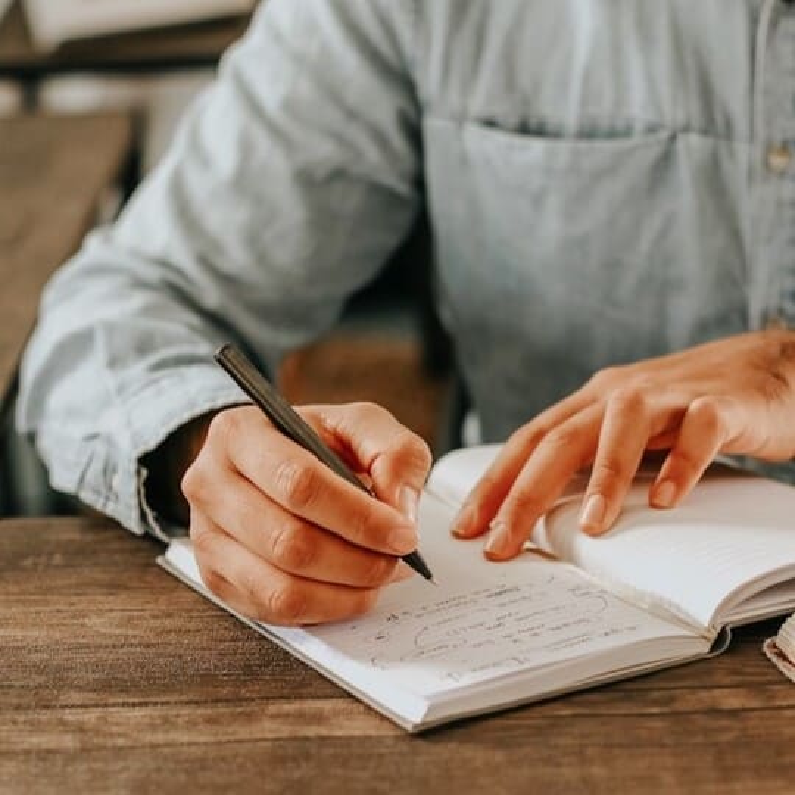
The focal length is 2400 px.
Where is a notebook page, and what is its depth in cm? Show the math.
Position in the image: (482, 620)
Edges: (276, 632), (676, 626)
Size in pixels = sqrt((676 - 276)^2 + (632 - 626)^2) = 400 px
Real size: about 14.6 cm
Distance = focal length * real size / size in pixels = 2400 * 14.6 / 400 = 87.6 cm
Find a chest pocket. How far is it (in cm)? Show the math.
Position in the image: (588, 240)
Edges: (435, 220), (744, 258)
Size in pixels = sqrt((744 - 435)^2 + (258 - 220)^2) = 311 px
Real size: about 16.1 cm
Distance = focal length * real size / size in pixels = 2400 * 16.1 / 311 = 124.2 cm
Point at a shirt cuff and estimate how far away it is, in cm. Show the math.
Position in the image: (136, 439)
Edges: (80, 498), (218, 368)
Size in pixels = sqrt((218 - 80)^2 + (498 - 368)^2) = 190 px
Real size: about 8.1 cm
Distance = focal length * real size / size in pixels = 2400 * 8.1 / 190 = 102.3 cm
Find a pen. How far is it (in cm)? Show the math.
Position in the image: (295, 427)
Edges: (221, 348), (433, 580)
Size in pixels = sqrt((433 - 221)^2 + (580 - 348)^2) = 314 px
Real size: about 11.7 cm
Distance = focal length * real size / size in pixels = 2400 * 11.7 / 314 = 89.4 cm
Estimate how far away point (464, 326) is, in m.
1.308
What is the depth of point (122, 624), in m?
0.904
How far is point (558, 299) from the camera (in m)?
1.250
